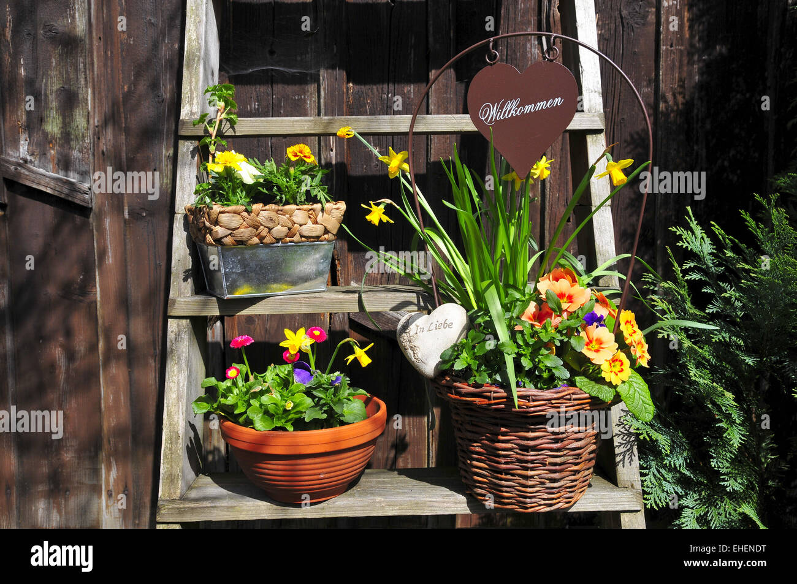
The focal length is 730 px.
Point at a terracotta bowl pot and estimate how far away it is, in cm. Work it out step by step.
Position in the image: (308, 456)
Endpoints: (239, 465), (374, 445)
Span in the image = √((374 - 239)² + (465 - 445)²) = 136 px
True span ≈ 21.5 cm
Depth = focal length · true span / span in the image = 730 · 21.5 / 136 = 115.4 cm
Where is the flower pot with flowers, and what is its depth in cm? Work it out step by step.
Position in the image: (523, 337)
Endpoints: (456, 150), (564, 507)
Span in the image = √((564 - 456)² + (507 - 150)²) = 373 px
True span ≈ 56.5 cm
Depth = focal length · true span / span in the image = 730 · 56.5 / 373 = 110.6 cm
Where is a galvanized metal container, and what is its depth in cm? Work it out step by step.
Position in the image: (265, 268)
Endpoints: (203, 271), (329, 263)
Span in the image = √((329 - 203)² + (271 - 263)²) = 126 px
True span ≈ 20.7 cm
Depth = focal length · true span / span in the image = 730 · 20.7 / 126 = 119.9 cm
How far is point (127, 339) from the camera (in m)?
1.50
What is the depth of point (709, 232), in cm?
148.8
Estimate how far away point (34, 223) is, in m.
1.48
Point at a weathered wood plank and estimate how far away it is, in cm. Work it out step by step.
Position in the image: (364, 499)
Endpoints: (161, 504), (639, 491)
Span in the image = √((639 - 161)² + (504 - 491)²) = 478 px
True span ≈ 78.1 cm
Depth = focal length · true span / span in the image = 730 · 78.1 / 478 = 119.3 cm
